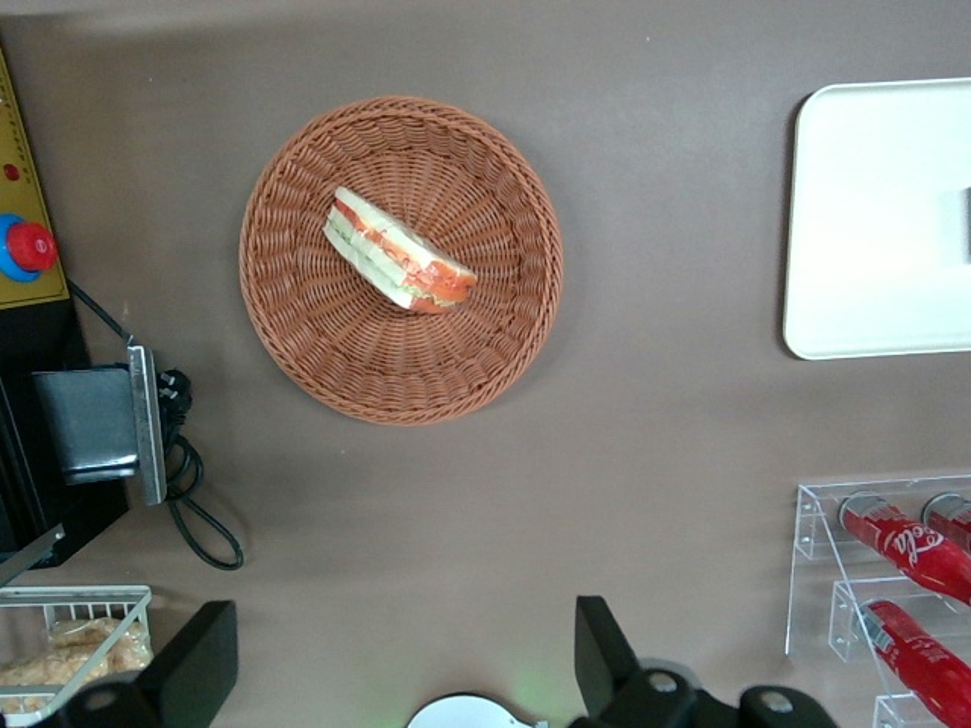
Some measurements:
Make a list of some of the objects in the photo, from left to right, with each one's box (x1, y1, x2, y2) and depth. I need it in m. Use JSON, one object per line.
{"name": "white wire basket", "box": [0, 585, 152, 728], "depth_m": 0.649}
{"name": "packaged bread", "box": [0, 617, 153, 714], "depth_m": 0.622}
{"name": "red emergency stop button", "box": [6, 221, 58, 271], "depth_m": 0.509}
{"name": "round wicker basket", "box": [240, 97, 563, 425], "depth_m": 0.555}
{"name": "sandwich", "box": [323, 187, 478, 312], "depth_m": 0.525}
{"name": "white tray", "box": [784, 79, 971, 359], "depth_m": 0.592}
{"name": "clear acrylic rack", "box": [786, 475, 971, 728], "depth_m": 0.659}
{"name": "red soda bottle", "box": [839, 493, 971, 605], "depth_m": 0.542}
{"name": "red soda bottle", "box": [860, 599, 971, 728], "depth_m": 0.490}

